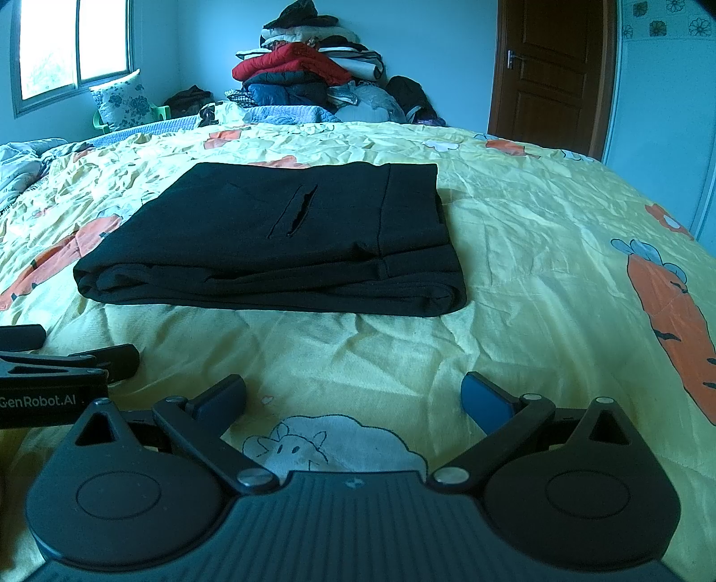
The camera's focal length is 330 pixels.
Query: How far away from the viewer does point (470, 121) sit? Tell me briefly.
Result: Point (470, 121) has a depth from the camera of 2.089 m.
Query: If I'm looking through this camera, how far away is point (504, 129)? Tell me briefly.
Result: The camera depth at point (504, 129) is 2.007 m.
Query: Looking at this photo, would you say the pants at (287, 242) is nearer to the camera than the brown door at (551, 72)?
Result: Yes
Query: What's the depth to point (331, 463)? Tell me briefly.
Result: Along the camera's viewing axis, point (331, 463) is 0.117 m out.
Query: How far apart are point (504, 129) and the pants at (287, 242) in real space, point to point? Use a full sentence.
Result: Point (504, 129) and the pants at (287, 242) sit about 2.440 m from each other.
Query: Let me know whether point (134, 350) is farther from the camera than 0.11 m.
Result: Yes
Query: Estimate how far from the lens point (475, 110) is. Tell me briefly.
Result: Along the camera's viewing axis, point (475, 110) is 2.028 m out.
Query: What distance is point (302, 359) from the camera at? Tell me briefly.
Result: From the lens, point (302, 359) is about 0.159 m away.
